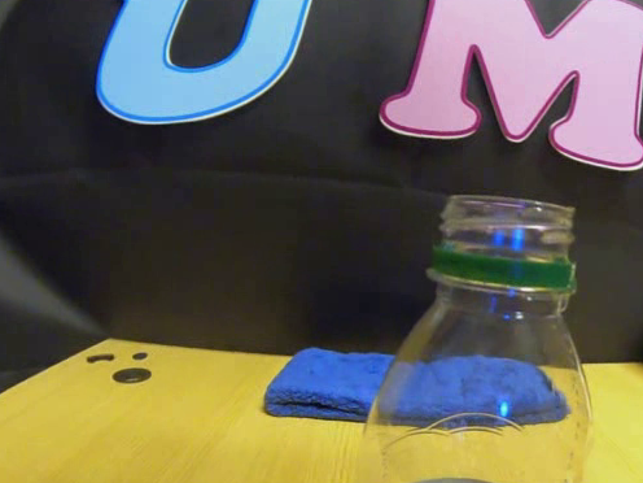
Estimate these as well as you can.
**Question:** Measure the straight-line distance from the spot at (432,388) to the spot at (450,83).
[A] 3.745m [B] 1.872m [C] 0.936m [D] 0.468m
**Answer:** D

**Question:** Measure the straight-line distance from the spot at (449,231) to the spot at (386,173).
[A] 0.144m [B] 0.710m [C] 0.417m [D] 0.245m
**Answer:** C

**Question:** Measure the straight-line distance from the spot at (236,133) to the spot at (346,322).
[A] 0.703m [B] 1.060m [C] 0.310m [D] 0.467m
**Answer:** C

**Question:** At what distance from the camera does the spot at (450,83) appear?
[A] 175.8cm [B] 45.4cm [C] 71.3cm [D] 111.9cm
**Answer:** B

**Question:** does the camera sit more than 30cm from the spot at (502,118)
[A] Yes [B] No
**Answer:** A

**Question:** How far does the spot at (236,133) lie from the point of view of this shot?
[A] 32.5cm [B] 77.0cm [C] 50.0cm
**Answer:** C

